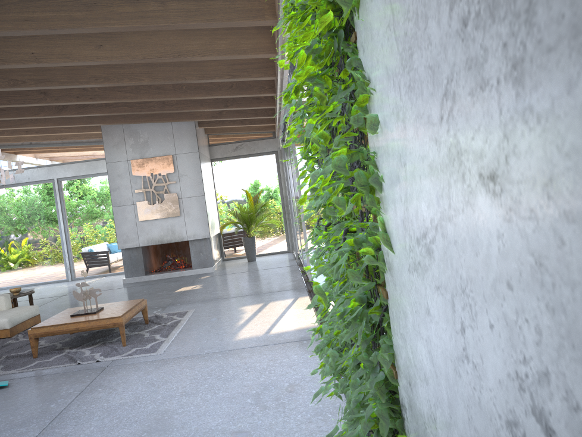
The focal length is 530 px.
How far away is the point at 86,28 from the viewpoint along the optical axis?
509 centimetres

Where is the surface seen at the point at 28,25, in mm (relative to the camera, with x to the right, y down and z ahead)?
(-2521, -1857, 5072)

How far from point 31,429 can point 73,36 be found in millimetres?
4485

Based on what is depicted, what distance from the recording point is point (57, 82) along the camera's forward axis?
7.40m

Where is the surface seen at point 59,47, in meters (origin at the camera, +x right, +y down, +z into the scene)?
(-2.74, -2.02, 6.24)

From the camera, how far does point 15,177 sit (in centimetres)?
1354

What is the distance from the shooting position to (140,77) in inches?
293

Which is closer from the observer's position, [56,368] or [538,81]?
[538,81]

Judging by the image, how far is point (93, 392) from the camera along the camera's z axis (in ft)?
14.5

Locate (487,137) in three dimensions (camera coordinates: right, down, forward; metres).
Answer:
(0.23, -0.09, 0.61)

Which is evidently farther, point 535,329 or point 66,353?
point 66,353

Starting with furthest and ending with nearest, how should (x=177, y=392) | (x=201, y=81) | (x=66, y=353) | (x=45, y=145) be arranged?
(x=45, y=145) → (x=201, y=81) → (x=66, y=353) → (x=177, y=392)

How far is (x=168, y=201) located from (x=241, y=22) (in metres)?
6.96

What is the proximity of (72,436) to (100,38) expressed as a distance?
4.56m

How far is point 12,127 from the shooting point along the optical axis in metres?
10.9

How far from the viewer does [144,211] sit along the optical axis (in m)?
11.6

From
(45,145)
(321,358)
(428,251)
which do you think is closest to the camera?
(428,251)

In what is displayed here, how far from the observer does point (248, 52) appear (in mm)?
6310

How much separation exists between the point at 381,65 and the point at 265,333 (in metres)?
4.87

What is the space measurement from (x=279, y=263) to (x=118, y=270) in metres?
4.72

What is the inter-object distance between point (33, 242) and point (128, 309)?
8.91m

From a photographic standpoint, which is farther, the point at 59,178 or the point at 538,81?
the point at 59,178

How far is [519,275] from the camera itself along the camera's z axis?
57 centimetres
